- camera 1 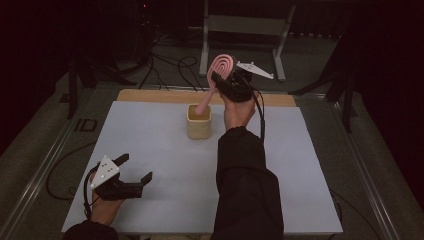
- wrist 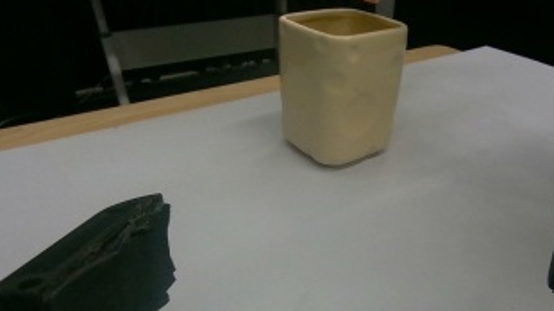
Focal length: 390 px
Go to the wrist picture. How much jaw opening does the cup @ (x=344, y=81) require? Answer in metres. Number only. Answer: 0.101
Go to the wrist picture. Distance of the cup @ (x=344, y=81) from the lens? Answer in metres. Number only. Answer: 0.286
